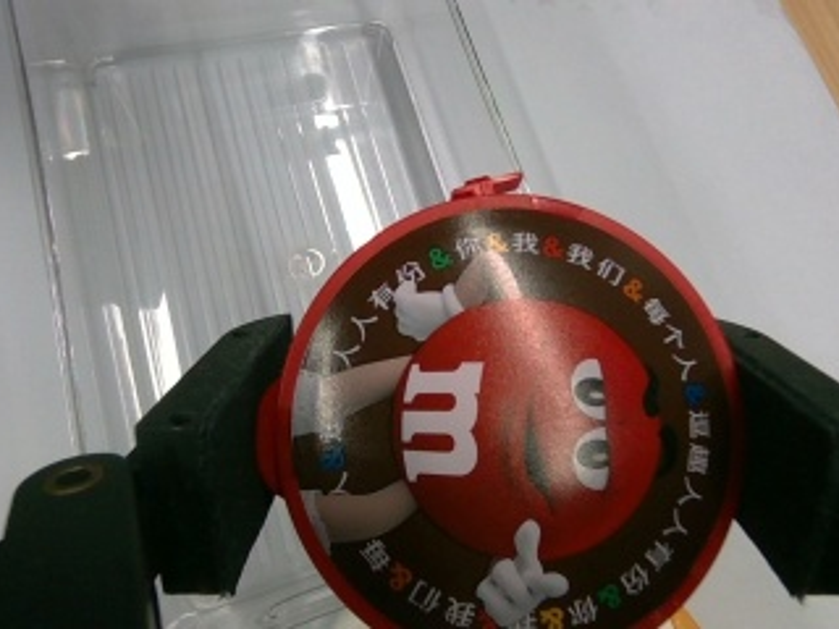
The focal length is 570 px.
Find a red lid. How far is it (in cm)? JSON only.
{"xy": [507, 433], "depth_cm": 7.4}
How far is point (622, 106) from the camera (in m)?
0.319
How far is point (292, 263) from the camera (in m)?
0.257
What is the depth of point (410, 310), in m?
0.075
